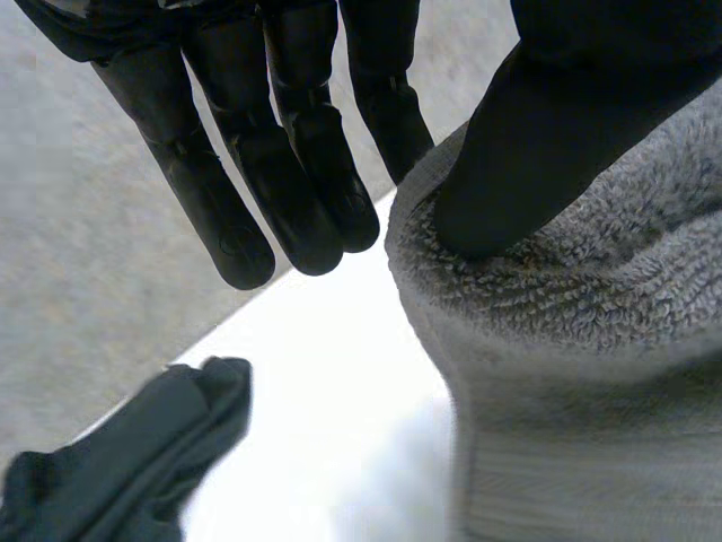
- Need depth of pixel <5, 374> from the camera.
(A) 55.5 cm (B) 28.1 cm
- (A)
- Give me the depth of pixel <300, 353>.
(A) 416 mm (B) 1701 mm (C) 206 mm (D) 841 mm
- (A)
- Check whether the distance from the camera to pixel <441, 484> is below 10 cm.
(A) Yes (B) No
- (B)
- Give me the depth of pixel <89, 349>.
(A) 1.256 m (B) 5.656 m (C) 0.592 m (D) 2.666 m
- (C)
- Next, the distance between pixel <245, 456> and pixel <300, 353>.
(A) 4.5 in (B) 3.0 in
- (A)
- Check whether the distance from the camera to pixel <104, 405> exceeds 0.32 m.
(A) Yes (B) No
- (A)
